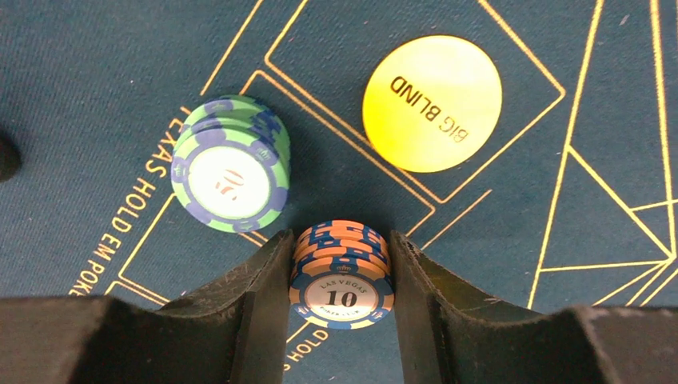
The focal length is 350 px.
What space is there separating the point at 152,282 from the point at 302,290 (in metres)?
0.088

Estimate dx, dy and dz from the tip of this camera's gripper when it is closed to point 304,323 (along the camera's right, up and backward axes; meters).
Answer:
(-0.019, -0.039, -0.031)

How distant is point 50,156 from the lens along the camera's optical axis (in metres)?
0.135

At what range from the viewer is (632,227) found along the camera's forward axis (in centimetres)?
14.9

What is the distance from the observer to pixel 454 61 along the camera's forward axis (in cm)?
11.4

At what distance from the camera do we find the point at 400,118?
0.406 feet

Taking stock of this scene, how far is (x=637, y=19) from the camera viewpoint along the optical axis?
0.111 m

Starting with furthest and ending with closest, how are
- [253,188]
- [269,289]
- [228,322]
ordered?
[253,188] → [269,289] → [228,322]

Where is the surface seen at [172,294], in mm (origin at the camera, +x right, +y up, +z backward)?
(-86, -48, -170)

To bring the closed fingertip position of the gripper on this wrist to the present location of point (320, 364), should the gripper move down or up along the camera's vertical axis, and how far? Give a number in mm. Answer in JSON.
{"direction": "down", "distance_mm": 68}

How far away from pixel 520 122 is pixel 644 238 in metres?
0.086

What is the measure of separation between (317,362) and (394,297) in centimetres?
8.8

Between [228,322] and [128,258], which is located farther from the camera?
[128,258]

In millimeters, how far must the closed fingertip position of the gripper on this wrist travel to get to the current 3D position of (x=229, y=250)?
51

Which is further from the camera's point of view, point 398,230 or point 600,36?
point 398,230

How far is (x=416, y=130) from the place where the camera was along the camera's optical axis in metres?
0.125

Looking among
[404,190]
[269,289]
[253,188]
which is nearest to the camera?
[269,289]

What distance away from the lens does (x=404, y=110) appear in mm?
122

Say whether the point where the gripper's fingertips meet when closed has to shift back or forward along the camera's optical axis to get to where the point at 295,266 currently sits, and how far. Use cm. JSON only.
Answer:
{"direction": "back", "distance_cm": 1.8}

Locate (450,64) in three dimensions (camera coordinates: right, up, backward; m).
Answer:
(0.035, 0.044, -0.115)

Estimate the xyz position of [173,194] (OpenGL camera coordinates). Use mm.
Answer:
(-71, 1, -143)

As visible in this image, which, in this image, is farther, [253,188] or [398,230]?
[398,230]

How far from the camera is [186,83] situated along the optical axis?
4.78 inches

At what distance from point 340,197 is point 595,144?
0.100 meters

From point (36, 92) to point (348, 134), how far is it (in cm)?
11.3

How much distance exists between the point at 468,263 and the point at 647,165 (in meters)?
0.079

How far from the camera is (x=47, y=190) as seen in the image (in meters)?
0.142
